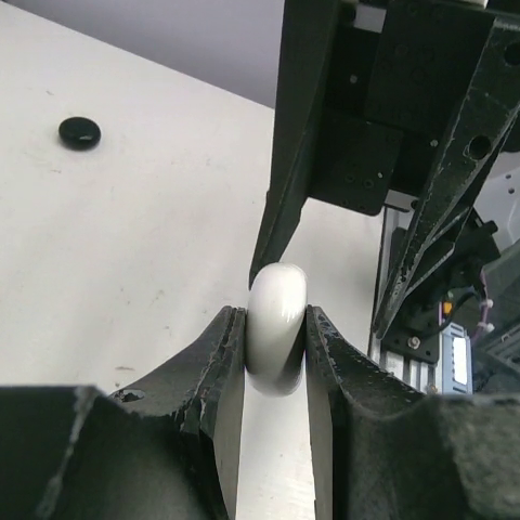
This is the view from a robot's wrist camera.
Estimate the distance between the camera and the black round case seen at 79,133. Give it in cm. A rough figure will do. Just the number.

53

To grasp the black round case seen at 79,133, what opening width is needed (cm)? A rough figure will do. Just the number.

5

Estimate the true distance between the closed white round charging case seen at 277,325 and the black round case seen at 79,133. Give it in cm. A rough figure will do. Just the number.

49

